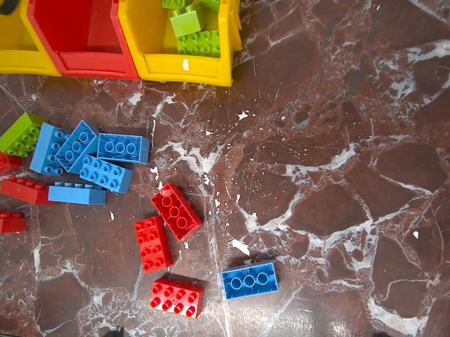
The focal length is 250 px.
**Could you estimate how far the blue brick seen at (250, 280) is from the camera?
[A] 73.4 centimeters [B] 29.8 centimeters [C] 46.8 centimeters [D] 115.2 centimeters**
[B] 29.8 centimeters

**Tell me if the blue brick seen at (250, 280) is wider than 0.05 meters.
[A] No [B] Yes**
[A] No

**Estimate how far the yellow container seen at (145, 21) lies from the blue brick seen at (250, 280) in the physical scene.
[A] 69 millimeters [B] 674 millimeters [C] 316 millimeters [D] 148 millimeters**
[C] 316 millimeters

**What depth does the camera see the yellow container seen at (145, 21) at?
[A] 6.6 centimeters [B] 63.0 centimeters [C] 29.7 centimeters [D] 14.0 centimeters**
[C] 29.7 centimeters

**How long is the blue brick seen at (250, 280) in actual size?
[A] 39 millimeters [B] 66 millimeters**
[B] 66 millimeters

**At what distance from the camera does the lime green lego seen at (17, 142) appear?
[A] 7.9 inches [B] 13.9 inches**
[B] 13.9 inches

